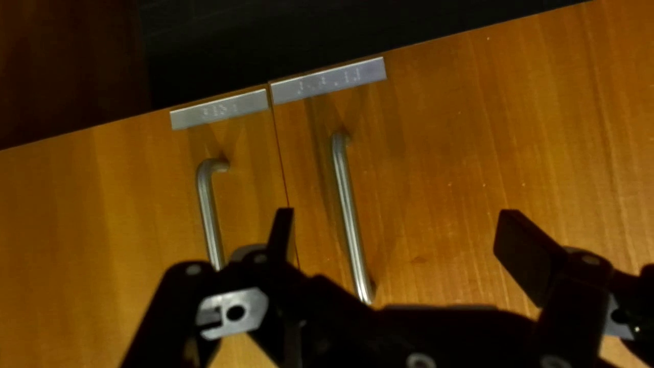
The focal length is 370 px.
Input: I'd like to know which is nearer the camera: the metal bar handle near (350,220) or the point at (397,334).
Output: point at (397,334)
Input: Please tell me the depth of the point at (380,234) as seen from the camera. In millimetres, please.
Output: 238
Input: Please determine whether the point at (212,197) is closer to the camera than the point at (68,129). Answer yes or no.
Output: yes
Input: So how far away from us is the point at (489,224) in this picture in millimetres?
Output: 224
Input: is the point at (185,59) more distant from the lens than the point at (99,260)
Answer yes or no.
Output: yes
